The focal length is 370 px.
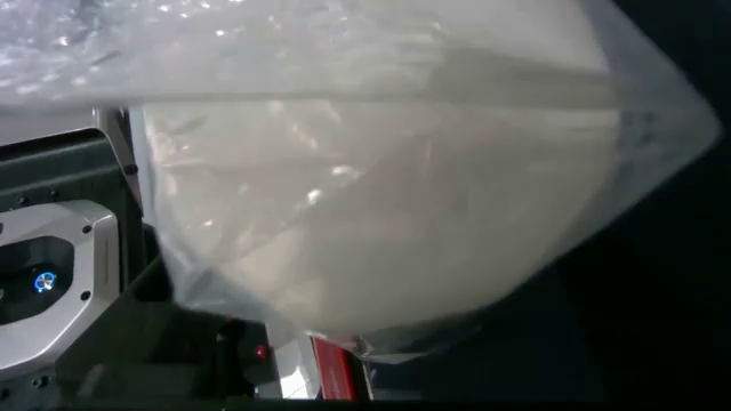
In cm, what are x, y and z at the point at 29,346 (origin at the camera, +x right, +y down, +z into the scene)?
(-25.4, 10.9, 28.6)

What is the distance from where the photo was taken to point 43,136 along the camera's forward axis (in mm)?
354

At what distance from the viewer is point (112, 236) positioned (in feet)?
1.098

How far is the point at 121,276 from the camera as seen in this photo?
0.325 meters

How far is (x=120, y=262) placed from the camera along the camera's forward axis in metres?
0.331

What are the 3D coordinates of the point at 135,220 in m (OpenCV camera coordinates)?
(-0.218, 0.017, 0.360)

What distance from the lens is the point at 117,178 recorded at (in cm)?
37.1

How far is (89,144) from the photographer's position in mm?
370

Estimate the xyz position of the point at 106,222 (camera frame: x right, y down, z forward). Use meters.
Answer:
(-0.231, 0.017, 0.339)

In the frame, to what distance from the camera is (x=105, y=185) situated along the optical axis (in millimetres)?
366

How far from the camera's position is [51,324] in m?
0.293

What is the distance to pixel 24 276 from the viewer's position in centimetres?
32.5
